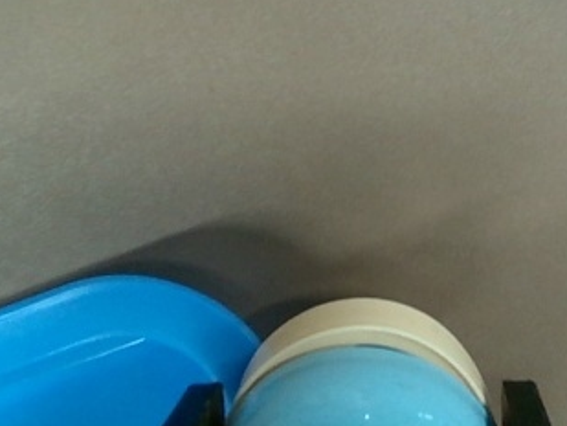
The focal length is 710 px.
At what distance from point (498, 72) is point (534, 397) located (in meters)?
0.079

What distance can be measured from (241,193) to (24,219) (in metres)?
0.057

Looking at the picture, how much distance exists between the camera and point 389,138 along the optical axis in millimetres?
179

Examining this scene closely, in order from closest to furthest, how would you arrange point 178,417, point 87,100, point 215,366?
point 178,417 → point 215,366 → point 87,100

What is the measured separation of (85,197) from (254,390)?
0.251 ft

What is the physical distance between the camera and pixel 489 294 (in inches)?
7.27

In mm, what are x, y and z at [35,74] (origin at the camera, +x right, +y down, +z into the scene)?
(-61, -35, 189)

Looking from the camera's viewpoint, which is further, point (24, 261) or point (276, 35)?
point (24, 261)

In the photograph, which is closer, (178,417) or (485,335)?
(178,417)

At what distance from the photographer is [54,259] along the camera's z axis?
0.200 metres

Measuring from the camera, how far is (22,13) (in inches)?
7.32

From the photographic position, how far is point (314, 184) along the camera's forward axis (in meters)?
0.185

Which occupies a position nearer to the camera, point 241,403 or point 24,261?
point 241,403

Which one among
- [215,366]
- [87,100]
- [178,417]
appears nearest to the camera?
[178,417]

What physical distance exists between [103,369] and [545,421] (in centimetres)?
11.8

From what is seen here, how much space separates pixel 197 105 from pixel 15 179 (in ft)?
0.168

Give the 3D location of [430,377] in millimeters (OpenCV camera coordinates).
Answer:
(28, 31, 136)

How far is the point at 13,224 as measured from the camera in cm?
19.9

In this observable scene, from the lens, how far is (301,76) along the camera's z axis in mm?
179

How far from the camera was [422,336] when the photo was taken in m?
0.148

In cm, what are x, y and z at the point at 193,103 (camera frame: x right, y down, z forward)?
(-2.2, -2.8, 18.5)

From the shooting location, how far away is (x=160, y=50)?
0.599 feet
